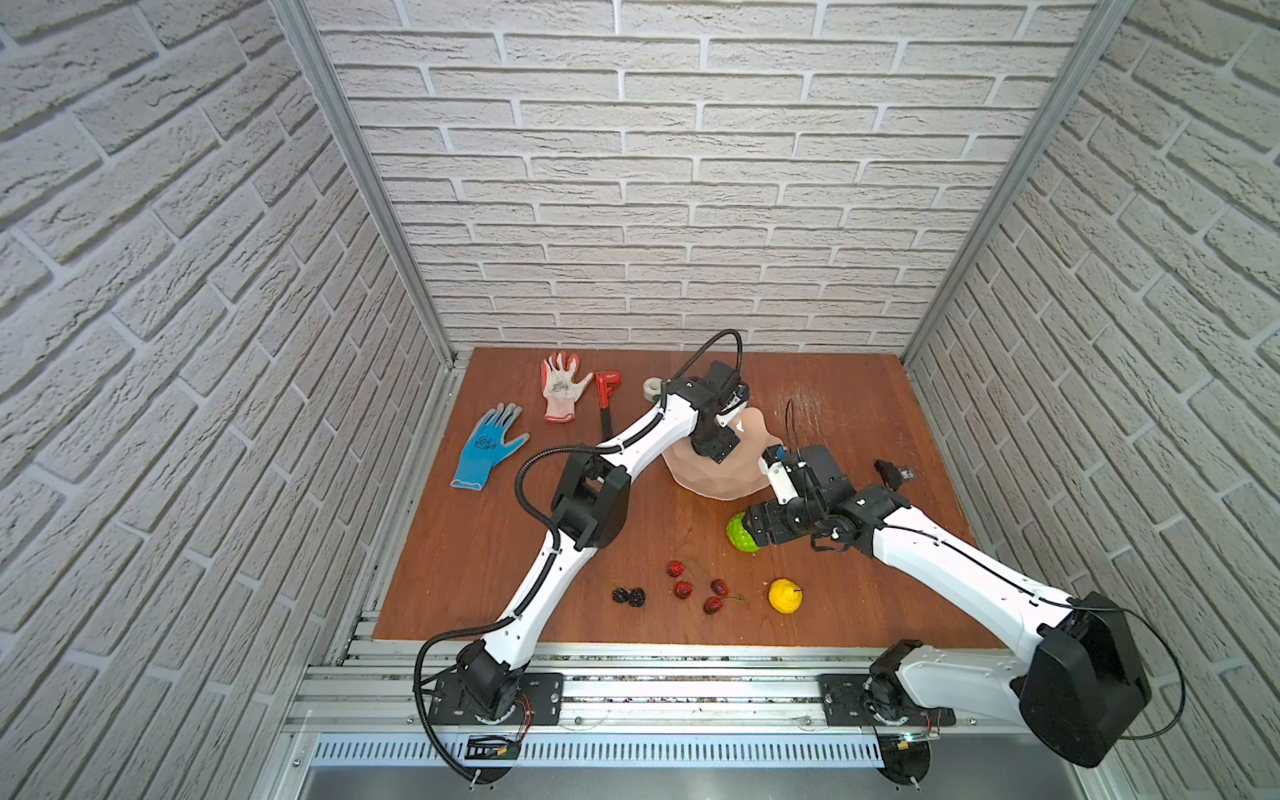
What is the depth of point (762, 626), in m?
0.834
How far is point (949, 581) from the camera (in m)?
0.512
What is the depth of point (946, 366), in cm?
114.2
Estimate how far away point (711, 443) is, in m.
0.938
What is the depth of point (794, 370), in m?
1.230
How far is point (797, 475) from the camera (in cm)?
67.1
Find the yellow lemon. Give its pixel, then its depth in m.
(785, 597), 0.818 m
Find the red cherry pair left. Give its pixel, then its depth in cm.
(675, 569), 87.1 cm
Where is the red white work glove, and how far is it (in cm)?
(562, 387), 116.1 cm
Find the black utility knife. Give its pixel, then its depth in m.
(892, 476), 1.015 m
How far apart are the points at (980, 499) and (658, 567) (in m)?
0.691
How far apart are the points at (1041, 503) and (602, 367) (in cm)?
93.9
